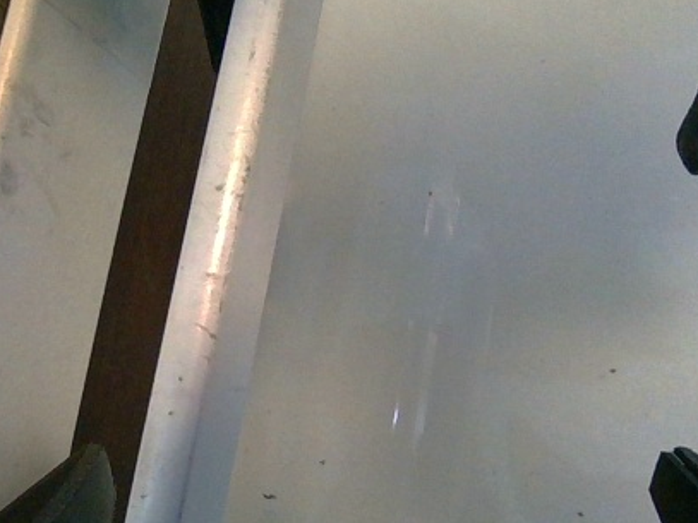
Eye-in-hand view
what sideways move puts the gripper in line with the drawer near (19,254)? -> Left 5 cm
